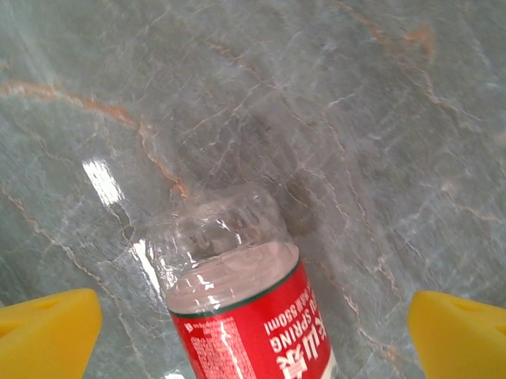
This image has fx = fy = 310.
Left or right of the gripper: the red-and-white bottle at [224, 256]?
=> left
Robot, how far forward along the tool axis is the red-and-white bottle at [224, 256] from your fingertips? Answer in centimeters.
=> around 3.4cm
